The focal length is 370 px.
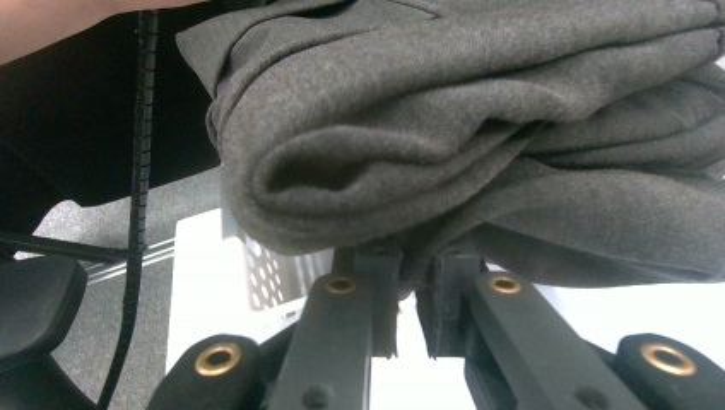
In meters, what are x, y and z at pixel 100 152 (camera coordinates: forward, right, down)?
(1.184, -0.841, -0.166)

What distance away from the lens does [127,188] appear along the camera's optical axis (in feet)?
4.273

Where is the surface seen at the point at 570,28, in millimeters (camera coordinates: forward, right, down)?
(64, 36, -31)

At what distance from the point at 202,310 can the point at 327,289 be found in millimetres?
264

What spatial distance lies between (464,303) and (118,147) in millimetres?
1375

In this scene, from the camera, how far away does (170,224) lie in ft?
4.446

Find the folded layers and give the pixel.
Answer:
[477, 128]

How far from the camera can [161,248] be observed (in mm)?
1281

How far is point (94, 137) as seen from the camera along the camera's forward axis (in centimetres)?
114.0

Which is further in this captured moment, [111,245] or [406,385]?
[111,245]

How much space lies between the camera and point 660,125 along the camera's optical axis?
0.078m

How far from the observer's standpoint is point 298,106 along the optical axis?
6.3 cm

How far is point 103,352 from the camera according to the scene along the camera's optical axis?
3.538ft

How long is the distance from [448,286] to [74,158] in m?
1.457

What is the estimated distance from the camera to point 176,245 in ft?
1.148

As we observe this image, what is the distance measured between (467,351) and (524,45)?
0.059 metres

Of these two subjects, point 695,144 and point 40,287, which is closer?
point 695,144

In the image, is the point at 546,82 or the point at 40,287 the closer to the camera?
the point at 546,82
